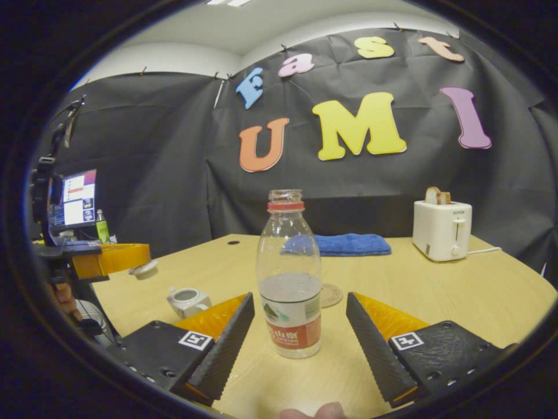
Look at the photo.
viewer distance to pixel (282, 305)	0.155 m.
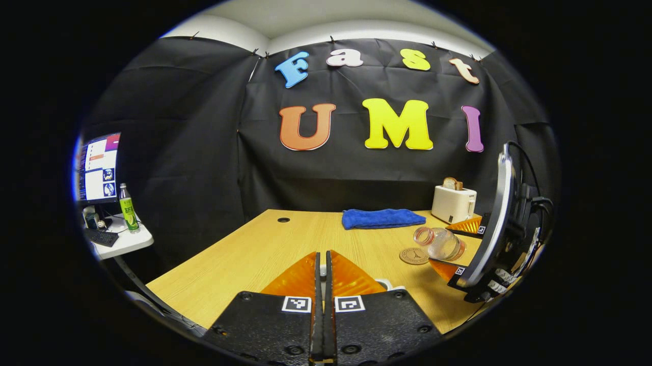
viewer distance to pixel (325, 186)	0.795 m.
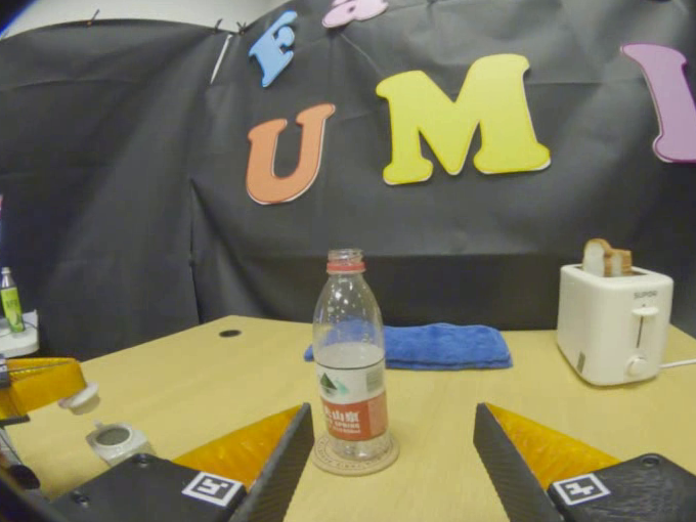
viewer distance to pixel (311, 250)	0.820 m.
